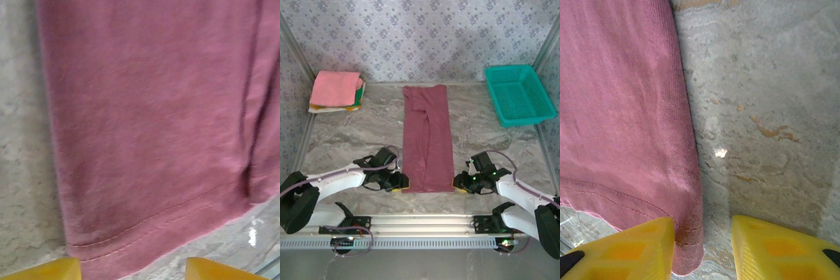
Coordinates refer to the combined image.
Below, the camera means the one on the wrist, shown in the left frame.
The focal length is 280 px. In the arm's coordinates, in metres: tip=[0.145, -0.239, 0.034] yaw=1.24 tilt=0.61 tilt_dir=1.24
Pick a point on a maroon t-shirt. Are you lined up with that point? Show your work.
Maroon t-shirt: at (182, 117)
Going straight down, the gripper lands at: (113, 251)
Offset right in the picture ~ 0.034 m
Offset up in the picture ~ 0.043 m
Picture right, in the arm's axes = (cos(yaw), sin(yaw)) = (cos(1.24), sin(1.24)) = (0.325, 0.946)
Picture up, in the arm's axes = (-sin(yaw), cos(yaw)) = (-0.946, 0.325)
Move = offset right * picture right + offset up * picture up = 0.034 * (0.325, 0.946) + 0.043 * (-0.946, 0.325) = (-0.030, 0.046) m
Target = tip + move = (0.145, -0.239) + (-0.030, 0.046) = (0.115, -0.193) m
Distance to move = sqrt((-0.030)**2 + 0.046**2) = 0.055 m
Lined up (within 0.02 m)? 0.055 >= 0.02, so no
